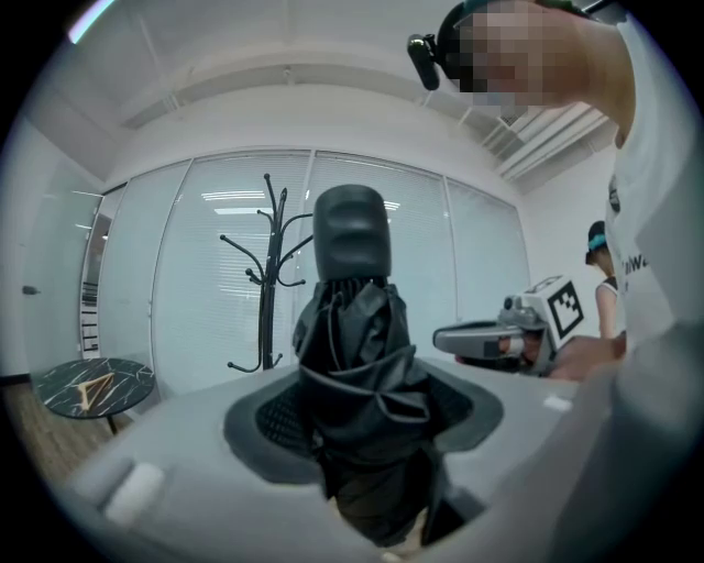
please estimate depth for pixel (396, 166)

127.8 cm

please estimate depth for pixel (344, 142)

121.8 cm

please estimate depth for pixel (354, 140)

123.6 cm

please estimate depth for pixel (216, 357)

88.7 cm

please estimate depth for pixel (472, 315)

126.2 cm

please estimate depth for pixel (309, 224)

112.7 cm

